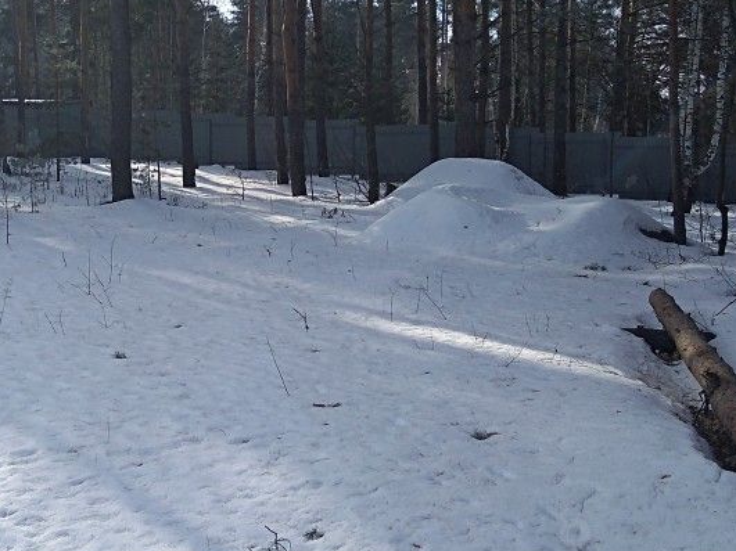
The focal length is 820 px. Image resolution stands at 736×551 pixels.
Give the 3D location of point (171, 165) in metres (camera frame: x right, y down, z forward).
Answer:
(-6.70, -3.74, 26.95)

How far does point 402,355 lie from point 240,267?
12.8 ft

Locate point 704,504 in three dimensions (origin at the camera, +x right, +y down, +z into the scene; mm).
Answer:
(1504, 1028, 4143)

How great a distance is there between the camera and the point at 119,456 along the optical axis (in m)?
4.36

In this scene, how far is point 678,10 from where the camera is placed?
45.9ft

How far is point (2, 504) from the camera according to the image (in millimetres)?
3700

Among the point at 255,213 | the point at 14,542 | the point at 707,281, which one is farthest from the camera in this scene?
the point at 255,213

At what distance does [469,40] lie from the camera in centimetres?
1384

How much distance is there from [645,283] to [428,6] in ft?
50.6

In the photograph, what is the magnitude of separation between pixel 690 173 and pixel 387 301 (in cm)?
1177

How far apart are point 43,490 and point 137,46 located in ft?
145

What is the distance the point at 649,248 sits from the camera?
40.6 feet

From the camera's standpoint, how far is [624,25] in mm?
18552

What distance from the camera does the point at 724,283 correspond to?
32.9 feet

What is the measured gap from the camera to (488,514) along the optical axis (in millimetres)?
4028

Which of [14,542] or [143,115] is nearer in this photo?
[14,542]

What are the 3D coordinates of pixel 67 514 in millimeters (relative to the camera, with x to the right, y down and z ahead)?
(-1374, 1087, 3679)

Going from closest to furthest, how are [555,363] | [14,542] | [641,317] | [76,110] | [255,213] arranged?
[14,542]
[555,363]
[641,317]
[255,213]
[76,110]

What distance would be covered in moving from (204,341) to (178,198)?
32.2ft

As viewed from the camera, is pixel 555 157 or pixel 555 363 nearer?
pixel 555 363

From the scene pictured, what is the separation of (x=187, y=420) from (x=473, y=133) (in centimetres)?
1168

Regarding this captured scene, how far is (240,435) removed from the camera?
4744 mm
